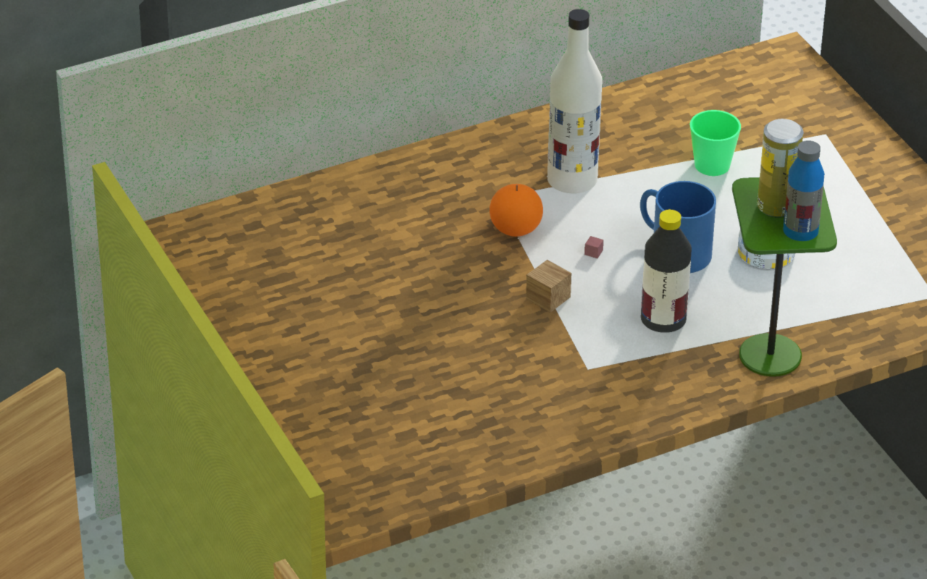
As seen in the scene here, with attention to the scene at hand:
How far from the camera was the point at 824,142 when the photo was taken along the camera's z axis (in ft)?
15.966

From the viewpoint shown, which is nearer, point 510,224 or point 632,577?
point 510,224

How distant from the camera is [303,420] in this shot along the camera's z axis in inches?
172.12

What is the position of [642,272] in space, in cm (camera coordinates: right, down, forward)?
(26.2, -2.5, 462.2)

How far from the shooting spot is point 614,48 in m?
5.103

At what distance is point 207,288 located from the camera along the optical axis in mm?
4585

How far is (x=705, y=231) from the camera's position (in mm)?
4582

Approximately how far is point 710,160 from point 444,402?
648 millimetres

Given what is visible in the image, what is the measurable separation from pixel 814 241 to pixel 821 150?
0.608 meters

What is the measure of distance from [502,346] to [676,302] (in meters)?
0.254

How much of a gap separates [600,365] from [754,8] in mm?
967

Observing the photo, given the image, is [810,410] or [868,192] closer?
[868,192]

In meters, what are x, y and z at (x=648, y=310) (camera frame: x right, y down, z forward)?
(0.263, 0.030, 4.507)

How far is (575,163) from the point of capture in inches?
186.04

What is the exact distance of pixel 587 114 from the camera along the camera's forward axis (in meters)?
4.672

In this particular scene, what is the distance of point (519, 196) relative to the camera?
4641 mm

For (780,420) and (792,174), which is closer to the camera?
(792,174)
